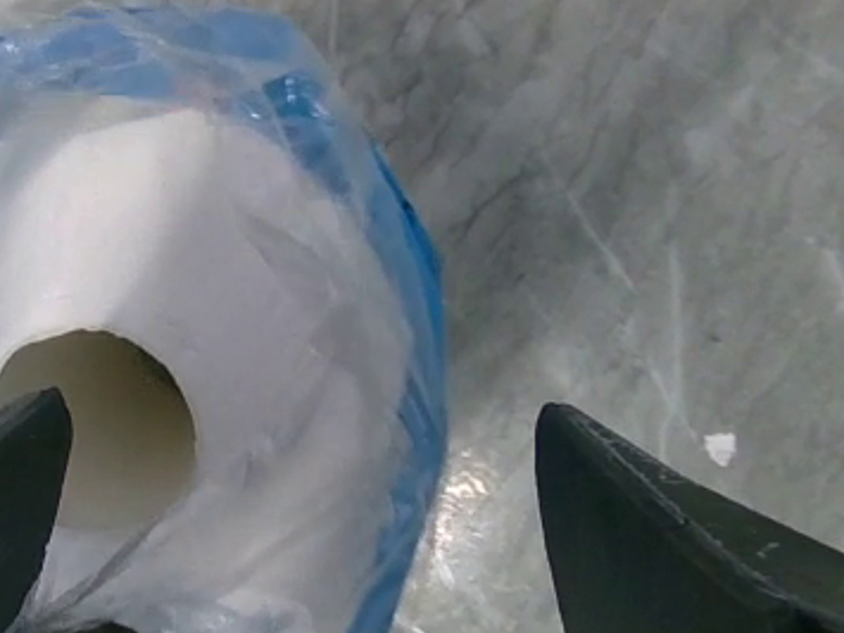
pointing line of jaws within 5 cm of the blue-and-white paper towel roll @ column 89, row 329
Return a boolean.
true

